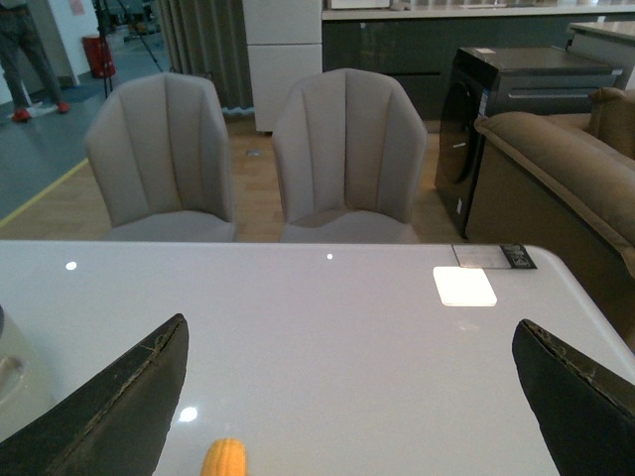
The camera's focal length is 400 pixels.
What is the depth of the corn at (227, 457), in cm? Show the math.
Actual size ≈ 3.7 cm
Edges: (205, 457), (245, 457)
Size in pixels = 245 - 205 = 40 px
Depth = focal length * actual size / size in pixels = 400 * 3.7 / 40 = 37.0 cm
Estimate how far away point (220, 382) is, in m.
0.510
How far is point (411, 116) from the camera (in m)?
1.113
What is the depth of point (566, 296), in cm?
65.1
